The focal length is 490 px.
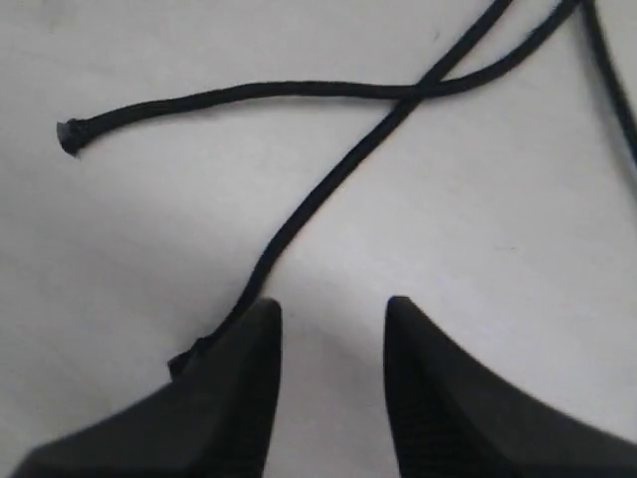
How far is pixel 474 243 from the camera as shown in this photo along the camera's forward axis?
0.207 meters

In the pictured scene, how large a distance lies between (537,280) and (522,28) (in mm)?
112

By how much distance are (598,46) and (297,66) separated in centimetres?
13.3

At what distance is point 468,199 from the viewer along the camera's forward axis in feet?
0.686

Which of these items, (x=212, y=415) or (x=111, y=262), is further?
(x=111, y=262)

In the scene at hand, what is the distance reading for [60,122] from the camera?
0.211 m

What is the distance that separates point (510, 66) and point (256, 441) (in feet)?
0.628

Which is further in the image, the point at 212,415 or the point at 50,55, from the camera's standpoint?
the point at 50,55

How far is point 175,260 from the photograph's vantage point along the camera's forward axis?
20.4 centimetres

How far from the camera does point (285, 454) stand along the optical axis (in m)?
0.195

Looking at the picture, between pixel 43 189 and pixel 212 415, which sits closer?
pixel 212 415

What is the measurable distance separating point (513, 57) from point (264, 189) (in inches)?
4.80

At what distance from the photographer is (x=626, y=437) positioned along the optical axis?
19.8 cm

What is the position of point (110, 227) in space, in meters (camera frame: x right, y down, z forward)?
(-0.086, 0.003, 0.205)

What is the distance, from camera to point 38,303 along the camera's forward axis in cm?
20.1

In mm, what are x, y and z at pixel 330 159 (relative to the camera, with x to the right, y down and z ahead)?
(6, -26, 211)

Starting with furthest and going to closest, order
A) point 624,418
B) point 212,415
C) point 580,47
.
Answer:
point 580,47, point 624,418, point 212,415

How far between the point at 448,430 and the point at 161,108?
0.598 feet

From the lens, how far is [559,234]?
208 mm

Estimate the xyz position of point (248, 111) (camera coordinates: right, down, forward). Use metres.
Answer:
(-0.030, -0.047, 0.213)

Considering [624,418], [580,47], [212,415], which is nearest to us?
[212,415]

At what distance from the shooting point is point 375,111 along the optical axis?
0.214m

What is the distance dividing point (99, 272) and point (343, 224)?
10.3 cm
